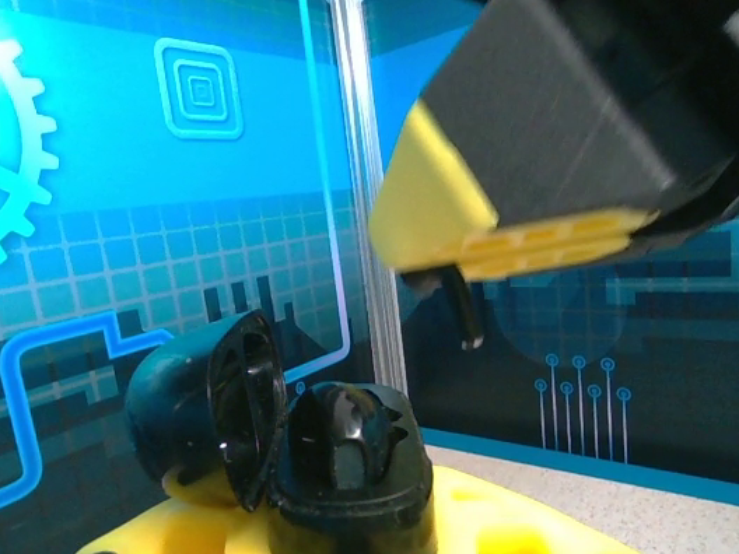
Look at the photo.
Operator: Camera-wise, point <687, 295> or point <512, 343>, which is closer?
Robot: point <687, 295>
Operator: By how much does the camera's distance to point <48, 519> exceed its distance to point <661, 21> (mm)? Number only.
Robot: 393
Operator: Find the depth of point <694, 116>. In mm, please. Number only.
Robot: 109
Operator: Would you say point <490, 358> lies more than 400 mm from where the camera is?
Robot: Yes
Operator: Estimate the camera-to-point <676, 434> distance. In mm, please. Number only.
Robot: 678
